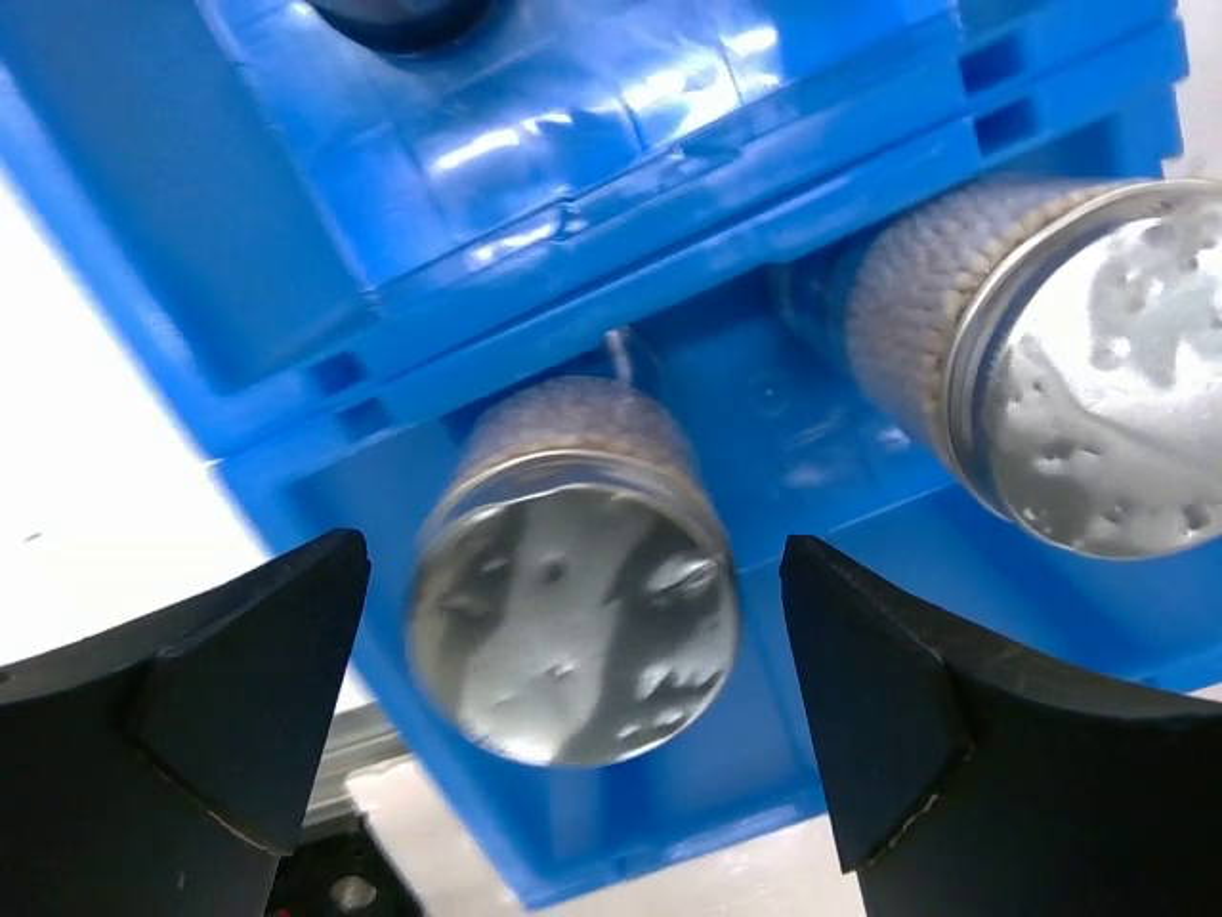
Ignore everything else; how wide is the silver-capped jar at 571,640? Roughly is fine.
2 inches.
